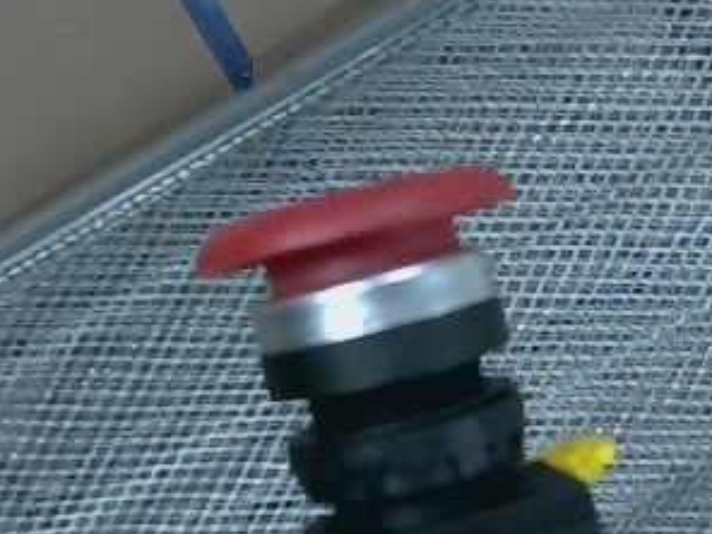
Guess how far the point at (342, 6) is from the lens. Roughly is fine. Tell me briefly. Roughly 36 centimetres from the viewpoint.
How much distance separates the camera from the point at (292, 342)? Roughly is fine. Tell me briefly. Looks like 14 centimetres.
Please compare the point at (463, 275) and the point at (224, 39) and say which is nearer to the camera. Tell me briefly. The point at (463, 275) is closer.
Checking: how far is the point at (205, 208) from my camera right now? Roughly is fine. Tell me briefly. 35 centimetres from the camera.
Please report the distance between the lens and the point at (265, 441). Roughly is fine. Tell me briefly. That's 36 centimetres.
